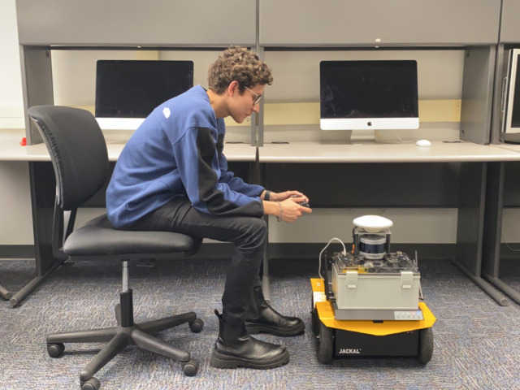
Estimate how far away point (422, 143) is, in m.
2.46
